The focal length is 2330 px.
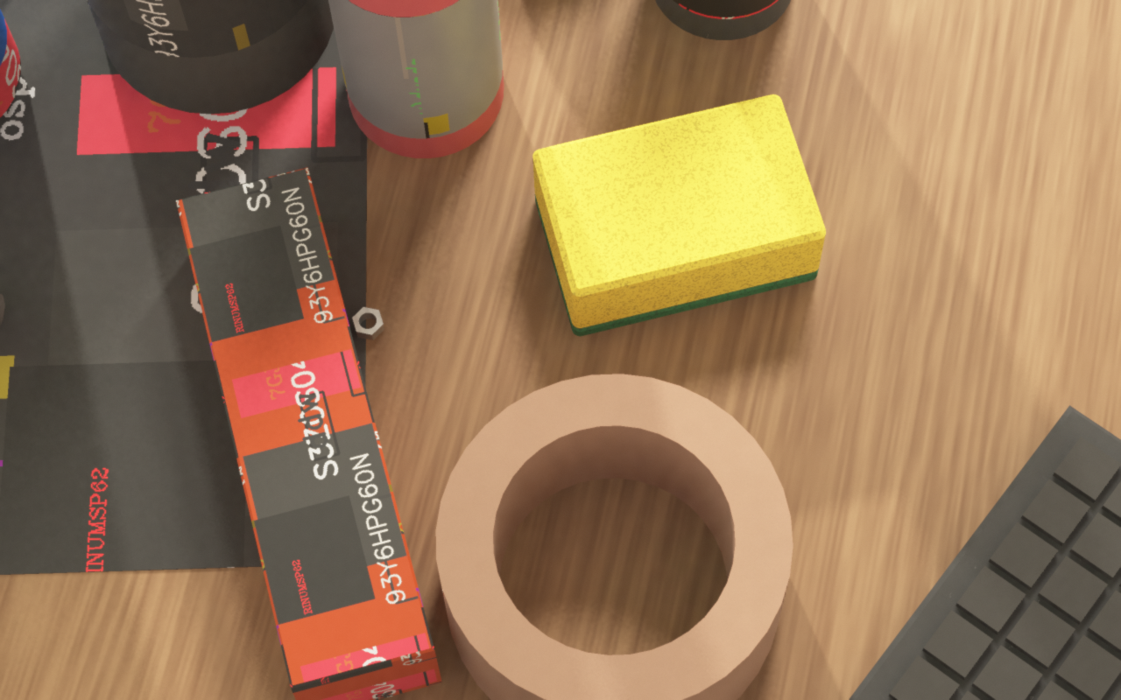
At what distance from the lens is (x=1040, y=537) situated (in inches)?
30.11

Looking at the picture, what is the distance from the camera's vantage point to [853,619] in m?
0.769

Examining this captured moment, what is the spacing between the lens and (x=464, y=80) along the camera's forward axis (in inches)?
31.49

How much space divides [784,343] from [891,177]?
0.252 feet

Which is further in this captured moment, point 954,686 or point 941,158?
point 941,158

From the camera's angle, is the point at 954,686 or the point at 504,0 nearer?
the point at 954,686

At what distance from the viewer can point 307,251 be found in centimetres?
78.3

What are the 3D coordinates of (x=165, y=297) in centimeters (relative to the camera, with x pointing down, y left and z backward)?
(-1.8, 13.9, -81.9)

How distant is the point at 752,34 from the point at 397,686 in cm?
27.8

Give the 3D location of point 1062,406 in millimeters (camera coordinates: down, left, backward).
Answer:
(19, -172, -798)

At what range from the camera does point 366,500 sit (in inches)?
29.40

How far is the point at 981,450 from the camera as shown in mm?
792

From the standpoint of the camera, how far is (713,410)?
74.8 centimetres

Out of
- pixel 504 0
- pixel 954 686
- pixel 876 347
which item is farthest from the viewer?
pixel 504 0

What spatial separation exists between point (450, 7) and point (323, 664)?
0.214 metres

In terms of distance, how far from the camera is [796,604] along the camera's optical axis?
0.772 metres

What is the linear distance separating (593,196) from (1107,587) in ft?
0.702

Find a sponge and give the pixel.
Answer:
[678, 214]
